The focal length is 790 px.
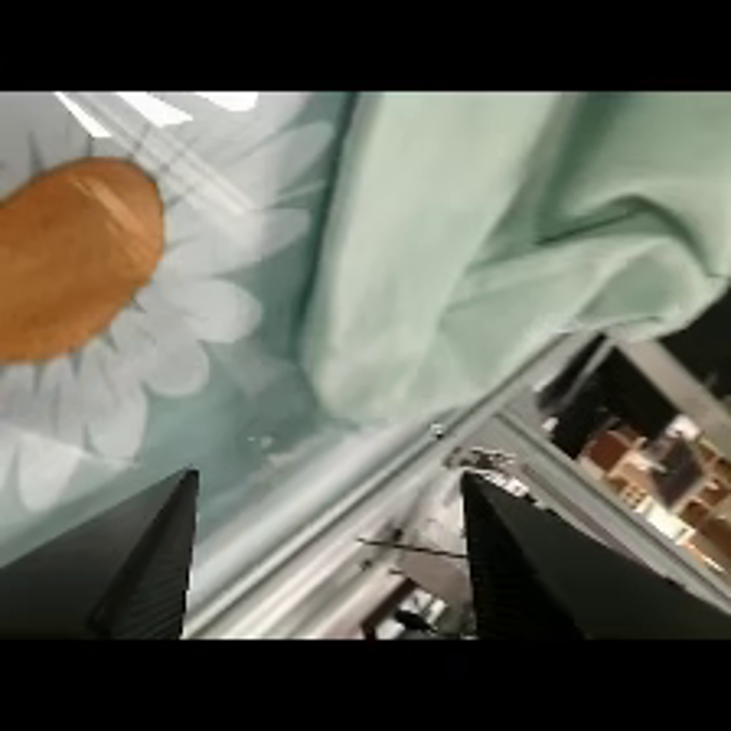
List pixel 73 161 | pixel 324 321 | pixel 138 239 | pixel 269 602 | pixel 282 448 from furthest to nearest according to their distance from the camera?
pixel 269 602, pixel 282 448, pixel 324 321, pixel 138 239, pixel 73 161

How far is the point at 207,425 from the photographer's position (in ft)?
0.683

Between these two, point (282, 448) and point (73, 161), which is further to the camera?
point (282, 448)

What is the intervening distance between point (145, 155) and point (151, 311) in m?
0.037

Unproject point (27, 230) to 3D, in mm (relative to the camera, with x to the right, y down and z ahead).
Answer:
(-47, -22, 119)

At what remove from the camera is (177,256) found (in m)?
0.151

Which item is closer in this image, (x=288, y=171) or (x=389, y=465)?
(x=288, y=171)

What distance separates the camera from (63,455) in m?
0.165

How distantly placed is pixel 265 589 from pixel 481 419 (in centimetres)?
14.1

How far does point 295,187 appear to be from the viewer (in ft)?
0.551

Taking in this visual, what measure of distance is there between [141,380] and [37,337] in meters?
0.036

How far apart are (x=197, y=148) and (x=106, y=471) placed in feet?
0.273

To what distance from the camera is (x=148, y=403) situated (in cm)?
17.8

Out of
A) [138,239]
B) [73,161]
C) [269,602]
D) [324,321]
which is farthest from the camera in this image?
[269,602]

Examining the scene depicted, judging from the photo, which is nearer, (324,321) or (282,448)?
(324,321)

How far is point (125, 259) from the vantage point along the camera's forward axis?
0.139m

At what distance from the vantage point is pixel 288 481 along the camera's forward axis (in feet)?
0.946

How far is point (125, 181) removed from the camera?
5.03 inches

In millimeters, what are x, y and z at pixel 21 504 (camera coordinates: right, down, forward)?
(-67, 27, 166)

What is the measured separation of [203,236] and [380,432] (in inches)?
7.78

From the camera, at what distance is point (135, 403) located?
0.569 ft

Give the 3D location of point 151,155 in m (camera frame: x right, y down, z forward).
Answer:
(-0.031, -0.037, 0.129)

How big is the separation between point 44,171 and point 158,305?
46 millimetres
